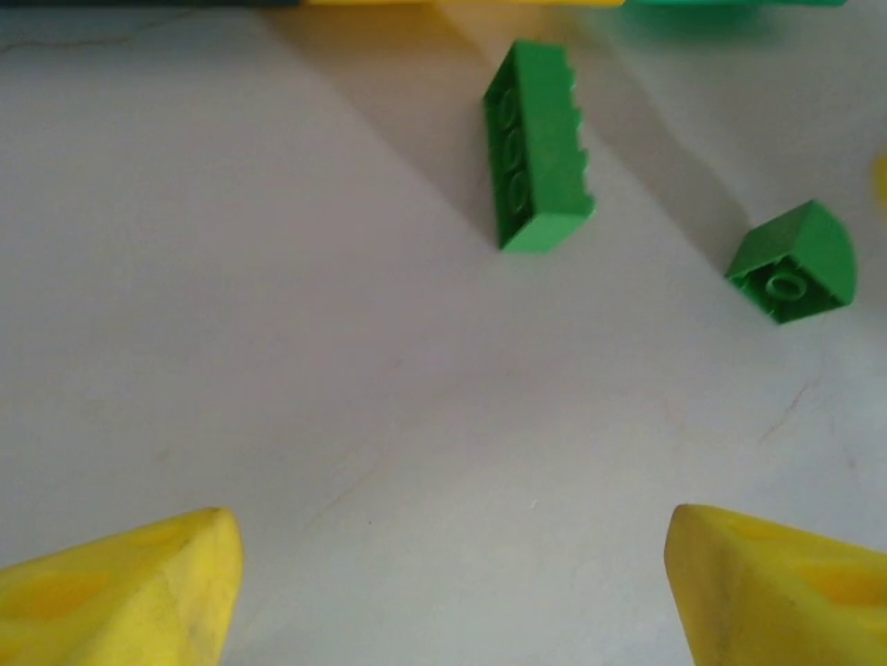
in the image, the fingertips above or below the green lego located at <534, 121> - below
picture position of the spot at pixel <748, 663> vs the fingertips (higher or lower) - lower
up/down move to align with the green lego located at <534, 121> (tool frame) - 5.7 cm up
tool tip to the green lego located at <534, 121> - 13.1 cm
